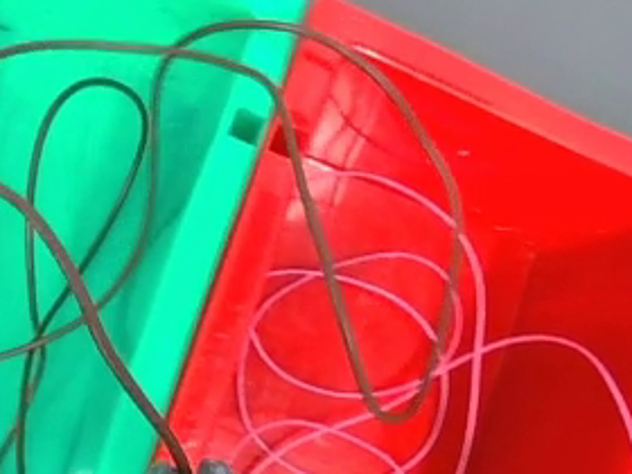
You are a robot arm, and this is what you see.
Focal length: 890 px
[INFO] measured distance pixel x=628, y=215 to pixel x=89, y=77 (cm): 15.4
[INFO] pixel x=145, y=111 z distance from camera (cm): 26.4
[INFO] pixel x=597, y=452 depth (from camera) (cm): 23.1
[INFO] pixel x=89, y=77 depth beyond pixel x=177, y=271 (cm): 7.4
[INFO] more distant of pixel x=628, y=215 / pixel x=407, y=48: pixel x=628, y=215
[INFO] d(pixel x=145, y=111, pixel x=208, y=66) (cm): 5.3
[INFO] pixel x=208, y=66 depth (from camera) (cm): 21.7
